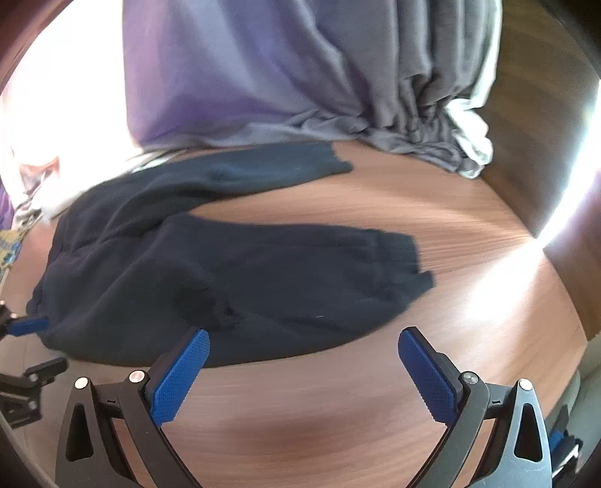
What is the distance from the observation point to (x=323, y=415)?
140 mm

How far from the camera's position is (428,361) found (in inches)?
2.98

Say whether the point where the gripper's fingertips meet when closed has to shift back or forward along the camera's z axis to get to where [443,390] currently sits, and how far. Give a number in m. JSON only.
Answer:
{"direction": "back", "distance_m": 0.068}

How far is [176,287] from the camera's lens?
0.601ft

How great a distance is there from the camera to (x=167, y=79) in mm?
260

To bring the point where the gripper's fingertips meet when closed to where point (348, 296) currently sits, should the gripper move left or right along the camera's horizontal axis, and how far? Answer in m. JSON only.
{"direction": "right", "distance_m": 0.038}

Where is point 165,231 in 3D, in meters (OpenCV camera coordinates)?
(-0.156, -0.027, 0.225)

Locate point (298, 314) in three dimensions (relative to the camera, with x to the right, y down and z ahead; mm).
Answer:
(-5, 50, 187)

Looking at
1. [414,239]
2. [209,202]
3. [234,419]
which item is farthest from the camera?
[209,202]

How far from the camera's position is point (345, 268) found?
0.703 feet

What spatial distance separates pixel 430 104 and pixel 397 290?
16.53 inches

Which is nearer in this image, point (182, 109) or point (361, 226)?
point (361, 226)

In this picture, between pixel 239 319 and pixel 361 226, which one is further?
pixel 361 226

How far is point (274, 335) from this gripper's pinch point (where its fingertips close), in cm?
6.0

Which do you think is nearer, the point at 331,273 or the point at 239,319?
the point at 239,319

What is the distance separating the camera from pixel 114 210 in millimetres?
251

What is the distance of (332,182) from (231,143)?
245mm

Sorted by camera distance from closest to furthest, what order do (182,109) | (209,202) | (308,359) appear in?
(308,359) < (209,202) < (182,109)

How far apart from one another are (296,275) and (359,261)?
0.203 feet

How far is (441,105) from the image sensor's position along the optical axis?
1.164 feet

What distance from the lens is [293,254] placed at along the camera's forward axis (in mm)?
219

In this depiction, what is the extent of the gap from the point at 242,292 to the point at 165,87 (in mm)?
395

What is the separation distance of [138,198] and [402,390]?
0.385 m

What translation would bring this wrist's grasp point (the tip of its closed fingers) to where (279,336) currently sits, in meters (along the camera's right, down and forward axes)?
(-0.021, 0.029, 0.046)

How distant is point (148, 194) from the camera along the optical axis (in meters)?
0.265

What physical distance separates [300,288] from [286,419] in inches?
4.43

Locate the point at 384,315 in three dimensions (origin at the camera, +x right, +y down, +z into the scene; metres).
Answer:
(0.071, 0.054, 0.190)
